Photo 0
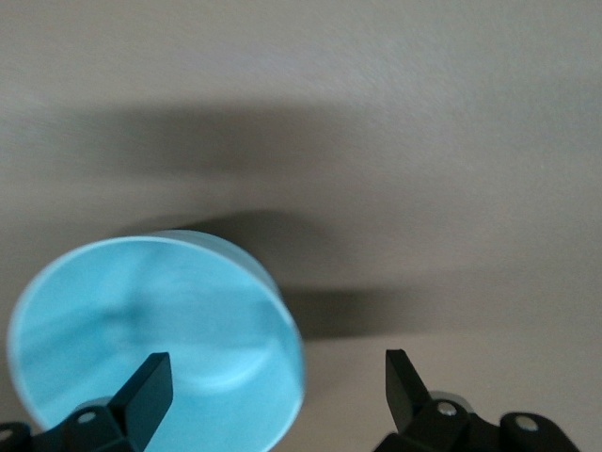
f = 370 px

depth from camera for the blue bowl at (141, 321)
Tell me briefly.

Approximately 197 millimeters.

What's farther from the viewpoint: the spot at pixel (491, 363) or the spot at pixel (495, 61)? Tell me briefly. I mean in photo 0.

The spot at pixel (491, 363).

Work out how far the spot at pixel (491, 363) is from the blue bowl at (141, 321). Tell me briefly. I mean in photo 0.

Close to 197 millimeters.

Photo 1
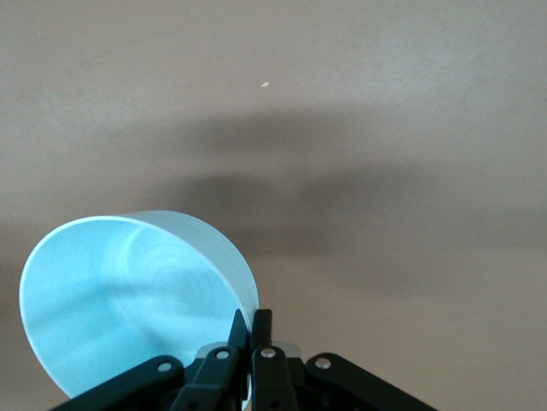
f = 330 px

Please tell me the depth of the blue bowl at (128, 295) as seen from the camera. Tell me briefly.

Roughly 194 millimeters.

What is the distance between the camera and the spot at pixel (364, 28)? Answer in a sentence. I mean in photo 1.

I'd estimate 246 millimeters.

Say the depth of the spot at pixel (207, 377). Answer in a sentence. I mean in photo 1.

The spot at pixel (207, 377) sits about 104 millimeters away.

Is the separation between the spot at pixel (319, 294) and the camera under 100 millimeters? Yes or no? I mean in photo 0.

no

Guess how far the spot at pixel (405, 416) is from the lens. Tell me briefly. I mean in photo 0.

About 121 millimeters.

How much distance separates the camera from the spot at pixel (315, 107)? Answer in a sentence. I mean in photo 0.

Its depth is about 169 millimeters.

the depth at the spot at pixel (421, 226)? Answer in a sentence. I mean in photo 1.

I'd estimate 276 millimeters.

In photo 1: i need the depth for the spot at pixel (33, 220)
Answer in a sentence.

The camera is 359 millimeters from the spot at pixel (33, 220).

